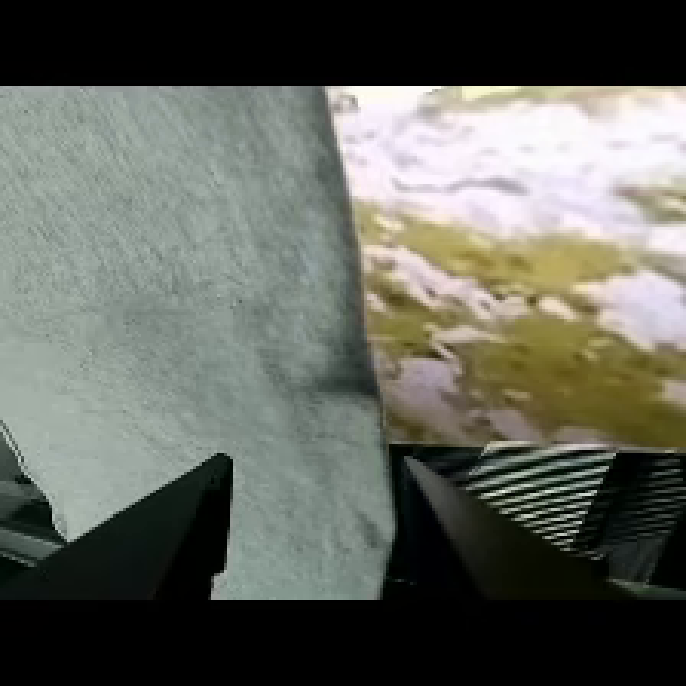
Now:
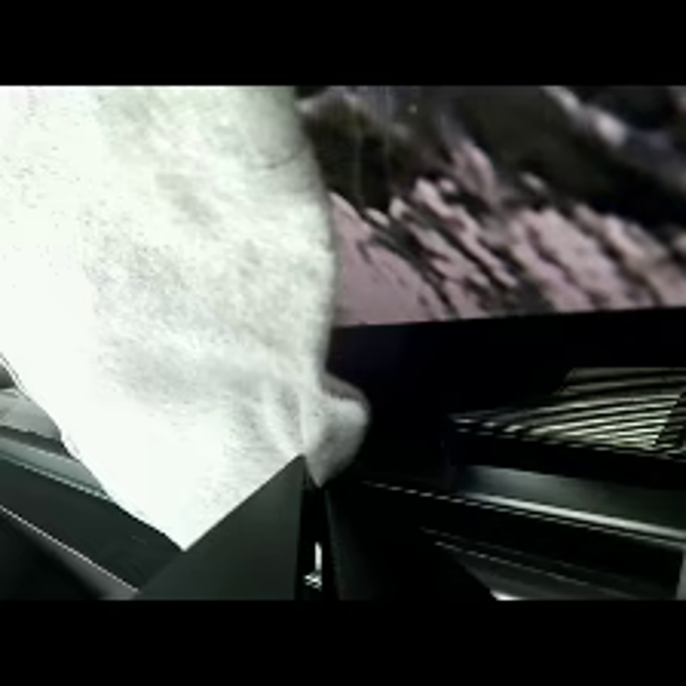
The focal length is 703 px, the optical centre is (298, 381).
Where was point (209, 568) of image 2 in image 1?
on the gripper
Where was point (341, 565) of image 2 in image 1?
on the gripper
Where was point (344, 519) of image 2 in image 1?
on the gripper
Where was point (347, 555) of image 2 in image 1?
on the gripper
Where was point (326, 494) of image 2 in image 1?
on the gripper
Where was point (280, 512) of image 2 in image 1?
on the gripper
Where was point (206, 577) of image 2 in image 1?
on the gripper
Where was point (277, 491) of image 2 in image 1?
on the gripper
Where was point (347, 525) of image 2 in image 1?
on the gripper
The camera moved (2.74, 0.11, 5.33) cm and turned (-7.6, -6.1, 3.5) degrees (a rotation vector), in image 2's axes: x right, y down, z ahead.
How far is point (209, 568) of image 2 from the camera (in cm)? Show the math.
In image 1: it moves with the camera, so can't triangulate
Depth by eye ~ 10.5 cm
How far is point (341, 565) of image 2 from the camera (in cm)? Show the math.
In image 1: it moves with the camera, so can't triangulate
Depth by eye ~ 10.9 cm
